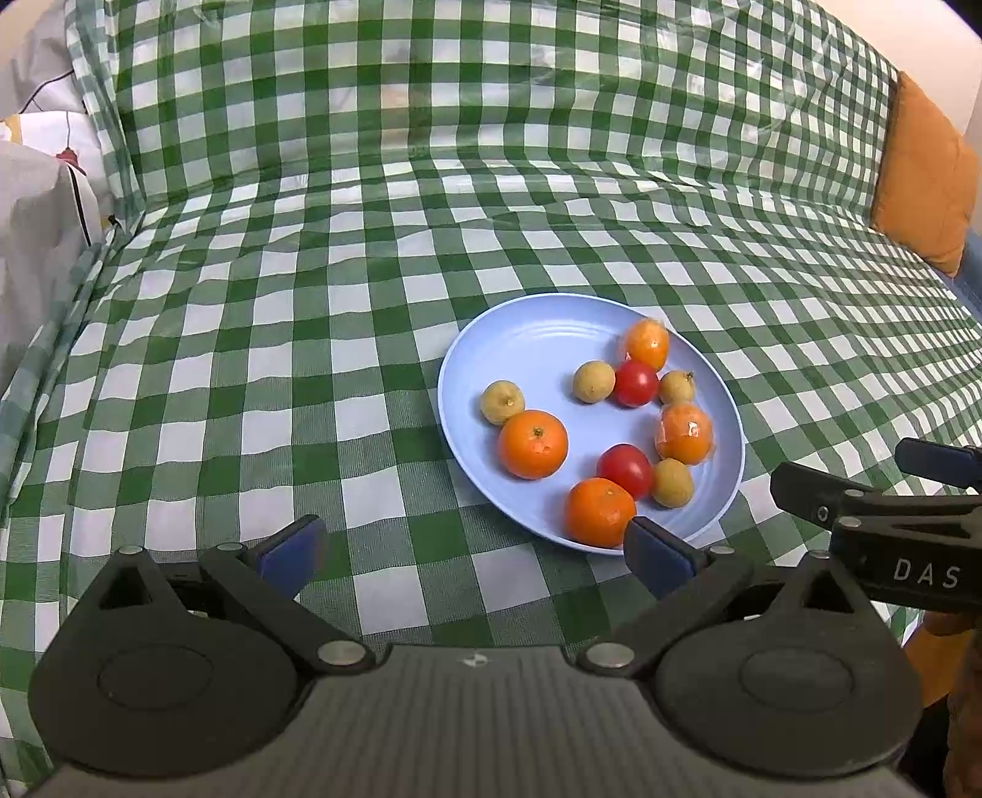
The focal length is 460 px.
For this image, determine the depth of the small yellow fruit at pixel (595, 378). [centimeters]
I'd say 28.6 centimeters.
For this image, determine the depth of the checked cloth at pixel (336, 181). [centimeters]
I'd say 46.1 centimeters.
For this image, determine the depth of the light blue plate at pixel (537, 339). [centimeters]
I'd say 32.4 centimeters.
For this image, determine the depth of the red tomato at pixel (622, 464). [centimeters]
I'd say 24.1 centimeters.
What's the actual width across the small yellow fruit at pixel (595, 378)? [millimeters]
It measures about 27 millimeters.
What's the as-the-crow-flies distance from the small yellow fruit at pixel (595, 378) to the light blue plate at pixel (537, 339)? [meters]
Somewhere around 0.058 meters.
